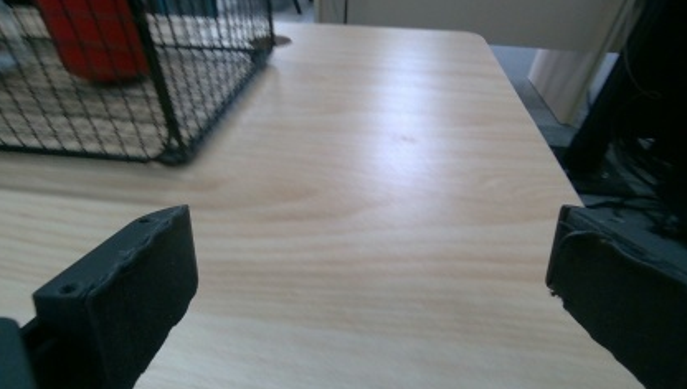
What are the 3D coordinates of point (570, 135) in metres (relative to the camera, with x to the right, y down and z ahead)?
(1.000, -0.259, 1.578)

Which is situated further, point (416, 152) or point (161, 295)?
point (416, 152)

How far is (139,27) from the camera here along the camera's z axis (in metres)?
0.172

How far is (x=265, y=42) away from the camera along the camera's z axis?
1.180 ft

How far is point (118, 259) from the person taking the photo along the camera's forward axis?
6.2 centimetres

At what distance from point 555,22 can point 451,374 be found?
171.6 centimetres

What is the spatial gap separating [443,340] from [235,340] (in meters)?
0.080

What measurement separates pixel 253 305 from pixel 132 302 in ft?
0.290

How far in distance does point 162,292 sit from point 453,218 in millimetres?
151

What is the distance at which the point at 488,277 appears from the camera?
6.36 inches

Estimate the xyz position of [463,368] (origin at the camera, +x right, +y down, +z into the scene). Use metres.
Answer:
(0.043, 0.063, 0.130)

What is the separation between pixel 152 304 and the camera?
69 mm

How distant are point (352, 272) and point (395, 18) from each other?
1530mm

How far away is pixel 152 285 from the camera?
0.227 feet

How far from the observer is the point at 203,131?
0.782 ft

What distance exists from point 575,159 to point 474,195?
1.429 metres

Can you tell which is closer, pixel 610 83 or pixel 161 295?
pixel 161 295

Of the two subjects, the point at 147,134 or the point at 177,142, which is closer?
the point at 177,142

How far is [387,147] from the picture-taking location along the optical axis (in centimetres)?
24.2

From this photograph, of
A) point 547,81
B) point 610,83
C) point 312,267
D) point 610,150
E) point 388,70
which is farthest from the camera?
point 547,81

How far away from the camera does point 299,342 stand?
0.448 ft

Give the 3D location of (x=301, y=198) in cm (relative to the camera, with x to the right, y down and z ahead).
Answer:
(-2.3, 0.2, 20.0)

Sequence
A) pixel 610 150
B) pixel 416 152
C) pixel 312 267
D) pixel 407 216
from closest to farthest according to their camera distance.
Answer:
1. pixel 312 267
2. pixel 407 216
3. pixel 416 152
4. pixel 610 150
